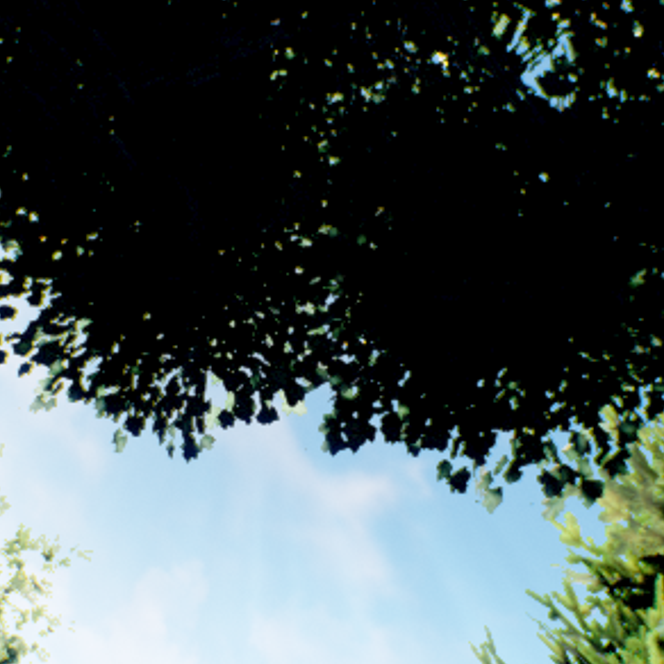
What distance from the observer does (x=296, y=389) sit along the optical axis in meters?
8.02

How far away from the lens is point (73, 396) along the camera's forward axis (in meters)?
7.57

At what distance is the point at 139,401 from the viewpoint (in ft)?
24.0

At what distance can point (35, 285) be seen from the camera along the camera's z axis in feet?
24.7

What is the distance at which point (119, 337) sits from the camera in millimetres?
8142

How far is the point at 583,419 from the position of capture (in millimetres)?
7656

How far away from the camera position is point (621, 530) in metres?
10.6
